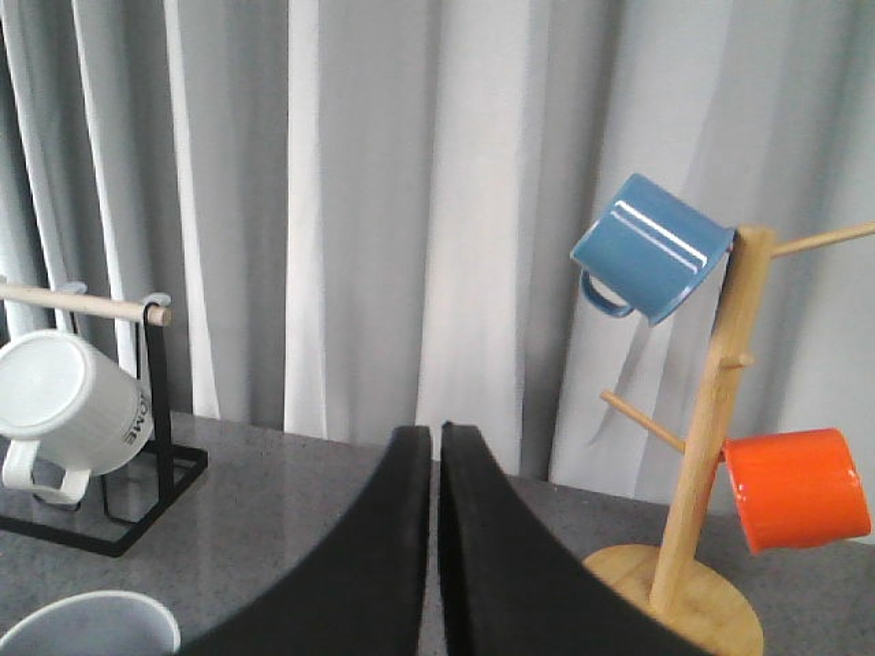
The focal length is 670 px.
The cup located at (651, 249) is roughly 0.065 meters across.
Seen from the camera, the cup located at (651, 249) lies at a depth of 0.377 meters.
